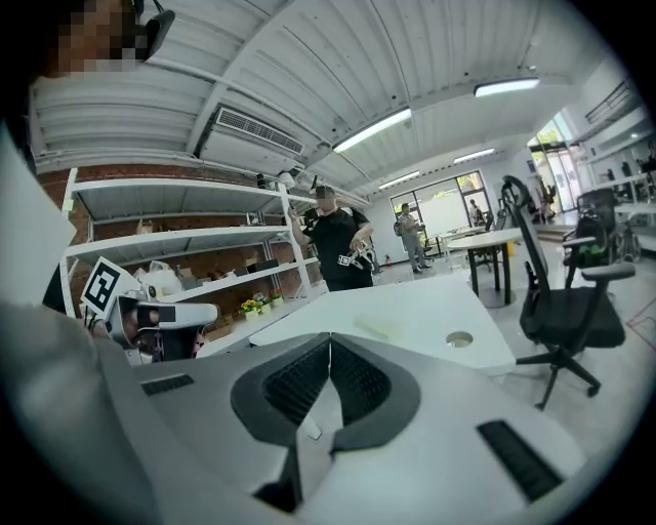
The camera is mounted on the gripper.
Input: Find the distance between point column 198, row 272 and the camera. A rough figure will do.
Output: 5 feet
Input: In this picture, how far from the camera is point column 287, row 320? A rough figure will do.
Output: 2 feet
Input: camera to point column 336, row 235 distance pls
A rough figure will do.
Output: 4 feet
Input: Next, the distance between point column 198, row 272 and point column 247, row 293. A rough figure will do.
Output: 2 feet
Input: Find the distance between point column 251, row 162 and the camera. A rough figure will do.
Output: 6 feet
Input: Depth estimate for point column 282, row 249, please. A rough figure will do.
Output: 8 feet
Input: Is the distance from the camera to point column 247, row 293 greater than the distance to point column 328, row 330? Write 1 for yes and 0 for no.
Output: 1
